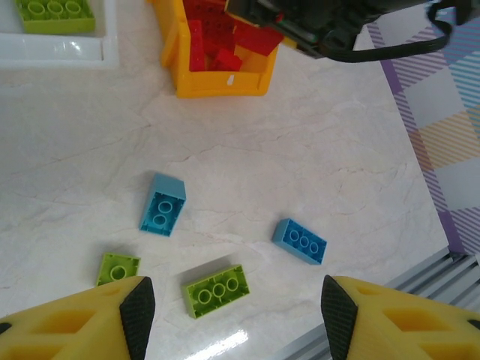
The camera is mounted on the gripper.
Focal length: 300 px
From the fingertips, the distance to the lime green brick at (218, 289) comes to 22.0 centimetres.
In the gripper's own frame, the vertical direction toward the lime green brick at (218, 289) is down.
